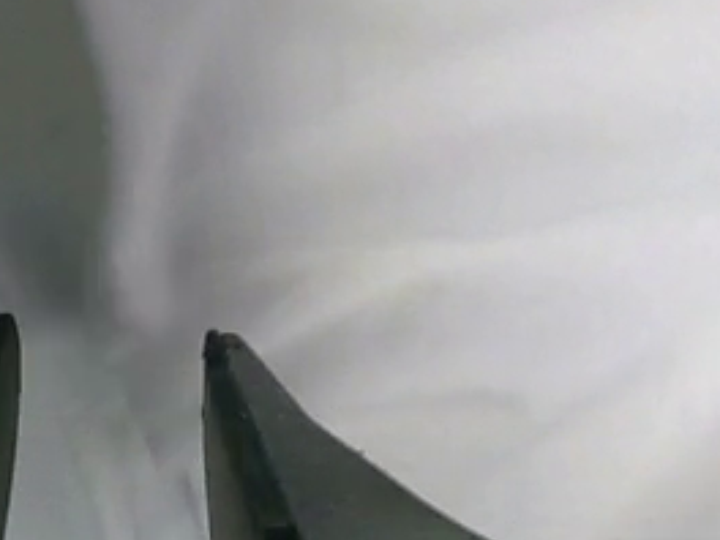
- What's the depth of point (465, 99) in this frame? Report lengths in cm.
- Roughly 17 centimetres.
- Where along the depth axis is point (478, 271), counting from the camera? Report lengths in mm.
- Roughly 185 millimetres.
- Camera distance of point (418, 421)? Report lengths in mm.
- Roughly 195 millimetres.
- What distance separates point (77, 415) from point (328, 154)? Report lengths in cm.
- Roughly 6 centimetres.
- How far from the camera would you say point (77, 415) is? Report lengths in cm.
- Roughly 17 centimetres.
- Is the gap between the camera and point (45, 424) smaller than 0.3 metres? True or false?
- True.
